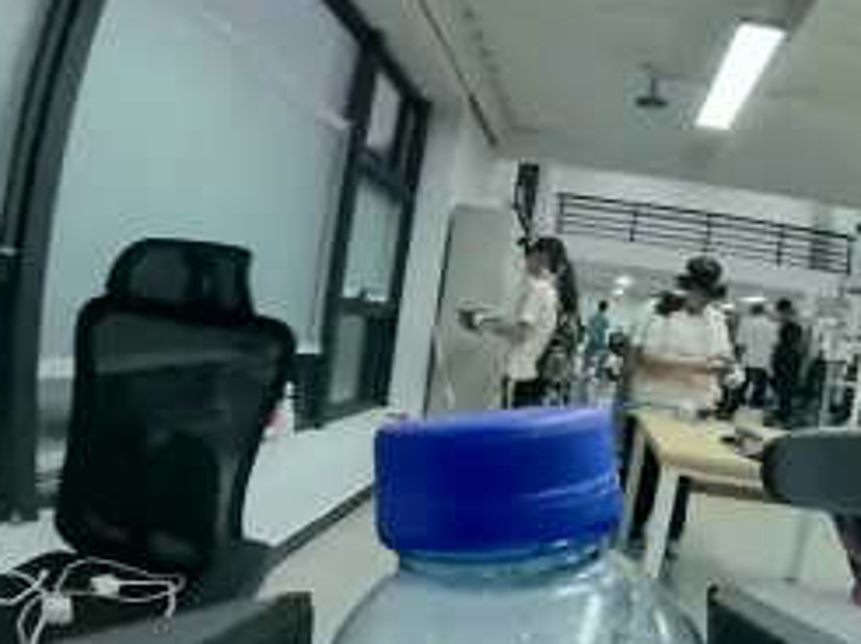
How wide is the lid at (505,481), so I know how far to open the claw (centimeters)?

1.8 centimeters

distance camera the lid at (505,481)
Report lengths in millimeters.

Looks like 68 millimeters.

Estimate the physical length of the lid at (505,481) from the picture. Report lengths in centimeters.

Somewhere around 3.4 centimeters.

